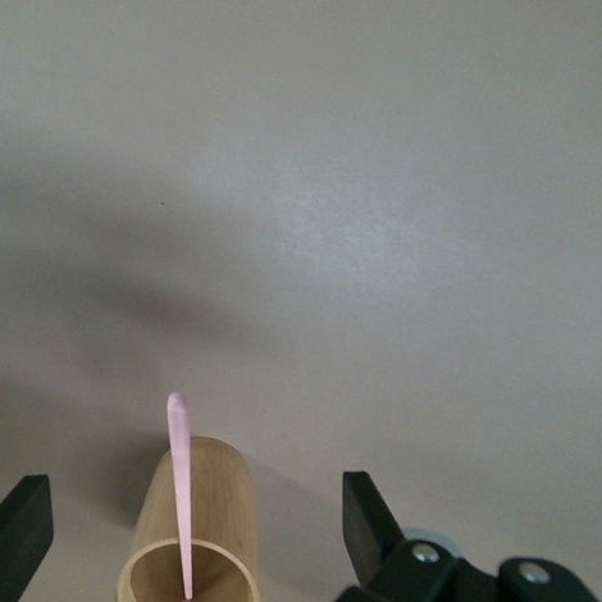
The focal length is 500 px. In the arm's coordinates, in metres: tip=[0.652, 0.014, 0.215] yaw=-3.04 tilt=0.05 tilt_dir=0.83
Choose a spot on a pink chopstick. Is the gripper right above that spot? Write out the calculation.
Pink chopstick: at (178, 405)
Spot straight below the gripper: (223, 338)
Offset right in the image ≈ -0.009 m
Offset up in the image ≈ 0.016 m (as if seen from straight overhead; perspective puts the point's pixel below the landing spot)
Image right, in the arm's axes = (cos(yaw), sin(yaw)) = (cos(-3.04), sin(-3.04)) = (-0.995, -0.101)
Image up, in the arm's axes = (-sin(yaw), cos(yaw)) = (0.101, -0.995)
Move = offset right × image right + offset up × image up = -0.009 × (-0.995, -0.101) + 0.016 × (0.101, -0.995) = (0.011, -0.015) m
Target = tip + move = (0.652, 0.014) + (0.011, -0.015) = (0.663, -0.001) m
Length of the move = √(0.011² + (-0.015)²) = 0.019 m
Lined up (within 0.02 m)? 0.019 < 0.02, so yes
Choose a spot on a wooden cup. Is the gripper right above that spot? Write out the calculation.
Wooden cup: at (223, 527)
Spot straight below the gripper: (223, 338)
Offset right in the image ≈ 0.003 m
Offset up in the image ≈ -0.091 m
Image right, in the arm's axes = (cos(yaw), sin(yaw)) = (cos(-3.04), sin(-3.04)) = (-0.995, -0.101)
Image up, in the arm's axes = (-sin(yaw), cos(yaw)) = (0.101, -0.995)
Move = offset right × image right + offset up × image up = 0.003 × (-0.995, -0.101) + (-0.091) × (0.101, -0.995) = (-0.012, 0.090) m
Target = tip + move = (0.652, 0.014) + (-0.012, 0.090) = (0.640, 0.104) m
Length of the move = √((-0.012)² + 0.090²) = 0.091 m
Lined up (within 0.02 m)? 0.091 ≥ 0.02, so no
